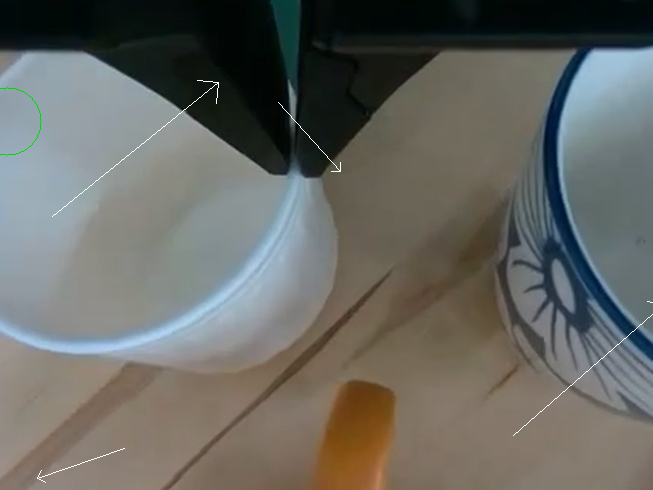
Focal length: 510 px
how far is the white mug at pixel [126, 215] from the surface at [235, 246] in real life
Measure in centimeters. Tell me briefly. Approximately 3.8 cm.
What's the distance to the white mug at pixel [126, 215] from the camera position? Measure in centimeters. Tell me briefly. Looks like 16.8 cm.
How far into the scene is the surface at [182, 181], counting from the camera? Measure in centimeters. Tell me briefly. The camera is 17.9 cm from the surface at [182, 181].
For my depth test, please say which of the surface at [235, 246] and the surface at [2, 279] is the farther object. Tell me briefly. It would be the surface at [235, 246].
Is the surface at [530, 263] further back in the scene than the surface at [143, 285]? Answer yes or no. no
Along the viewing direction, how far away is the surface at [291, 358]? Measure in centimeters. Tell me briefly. About 18.4 cm.
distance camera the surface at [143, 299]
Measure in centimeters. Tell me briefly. Its depth is about 16.6 cm.
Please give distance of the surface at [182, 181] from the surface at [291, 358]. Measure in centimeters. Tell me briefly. Around 7.4 cm, point to point.
